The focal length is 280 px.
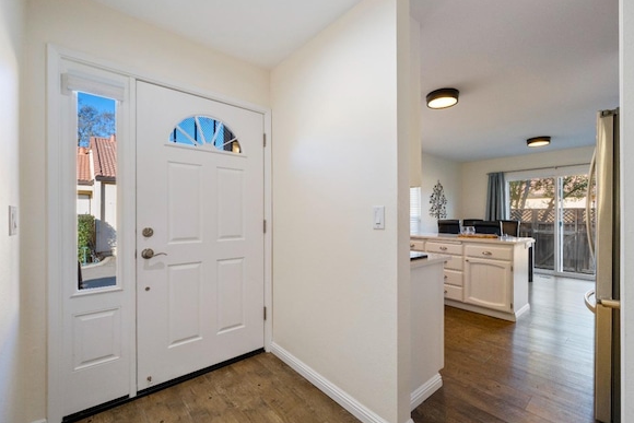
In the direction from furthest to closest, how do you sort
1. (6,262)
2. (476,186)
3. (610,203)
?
(476,186) > (610,203) > (6,262)

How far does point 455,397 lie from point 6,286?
96.5 inches

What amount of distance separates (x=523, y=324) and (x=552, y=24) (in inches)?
111

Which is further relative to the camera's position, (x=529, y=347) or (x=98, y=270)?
(x=529, y=347)

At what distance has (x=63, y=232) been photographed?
164cm

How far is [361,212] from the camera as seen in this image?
1652 mm

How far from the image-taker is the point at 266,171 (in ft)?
7.98

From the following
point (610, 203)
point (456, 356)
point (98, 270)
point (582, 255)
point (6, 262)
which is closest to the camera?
point (6, 262)

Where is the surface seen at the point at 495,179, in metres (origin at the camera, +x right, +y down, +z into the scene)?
(3.96, -0.70, 5.95)

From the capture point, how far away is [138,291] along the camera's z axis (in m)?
1.88

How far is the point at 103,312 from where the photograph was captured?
1.77 m

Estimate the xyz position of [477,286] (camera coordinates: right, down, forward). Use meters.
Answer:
(1.95, 0.92, 3.28)

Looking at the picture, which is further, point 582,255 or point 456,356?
point 582,255

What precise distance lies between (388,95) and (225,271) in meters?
1.73

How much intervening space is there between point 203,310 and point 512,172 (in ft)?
21.3

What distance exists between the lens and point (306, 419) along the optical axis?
5.34ft

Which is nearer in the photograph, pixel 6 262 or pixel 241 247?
pixel 6 262

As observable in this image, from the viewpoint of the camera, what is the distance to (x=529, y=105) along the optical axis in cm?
315

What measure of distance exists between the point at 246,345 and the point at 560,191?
6.43 meters

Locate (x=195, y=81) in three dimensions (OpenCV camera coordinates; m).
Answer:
(-0.89, -0.96, 2.10)

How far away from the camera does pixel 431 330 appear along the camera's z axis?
1847 mm

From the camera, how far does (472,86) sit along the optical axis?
2.73m

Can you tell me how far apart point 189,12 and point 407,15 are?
1.34 meters
